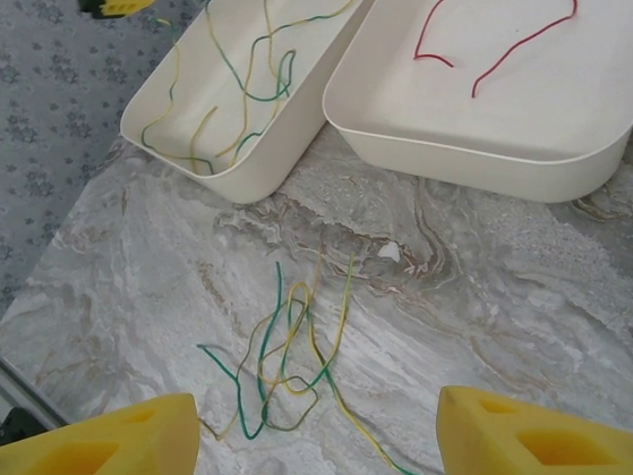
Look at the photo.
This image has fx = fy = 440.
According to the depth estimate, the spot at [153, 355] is 48 centimetres from the camera.
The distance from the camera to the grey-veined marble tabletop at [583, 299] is 32 centimetres.
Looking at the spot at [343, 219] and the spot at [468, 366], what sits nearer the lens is the spot at [468, 366].
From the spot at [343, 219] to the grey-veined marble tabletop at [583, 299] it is 22 centimetres.
